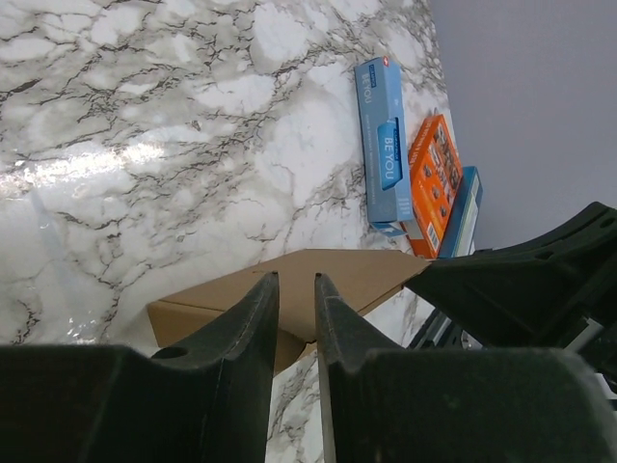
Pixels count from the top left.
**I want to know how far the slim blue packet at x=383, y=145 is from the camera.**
In this image, the depth of the slim blue packet at x=383, y=145 is roughly 37.0 cm.

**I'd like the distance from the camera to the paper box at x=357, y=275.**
The depth of the paper box at x=357, y=275 is 21.2 cm.

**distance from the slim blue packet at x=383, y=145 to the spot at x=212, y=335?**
Measured in 3D, the distance from the slim blue packet at x=383, y=145 to the spot at x=212, y=335 is 31.8 cm.

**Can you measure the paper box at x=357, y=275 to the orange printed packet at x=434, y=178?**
The paper box at x=357, y=275 and the orange printed packet at x=434, y=178 are 28.9 cm apart.

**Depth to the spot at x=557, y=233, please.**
The spot at x=557, y=233 has a depth from the camera of 22.4 cm.

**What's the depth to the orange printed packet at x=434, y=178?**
The camera sees the orange printed packet at x=434, y=178 at a depth of 45.7 cm.

